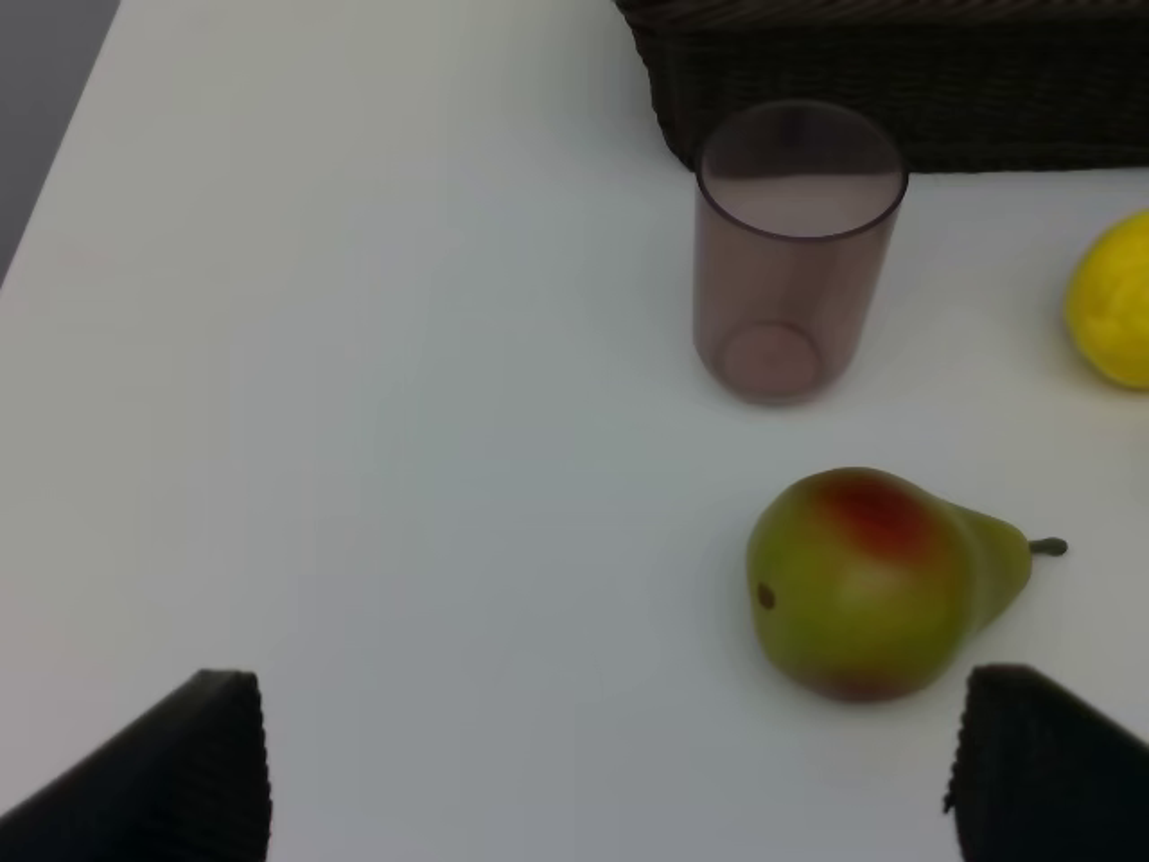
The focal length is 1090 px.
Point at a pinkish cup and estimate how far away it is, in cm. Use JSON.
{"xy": [796, 243], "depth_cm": 29.7}
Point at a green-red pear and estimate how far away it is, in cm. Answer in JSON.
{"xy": [877, 577], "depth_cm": 27.6}
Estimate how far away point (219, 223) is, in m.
0.425
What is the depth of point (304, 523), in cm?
35.2
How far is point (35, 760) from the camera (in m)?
0.312
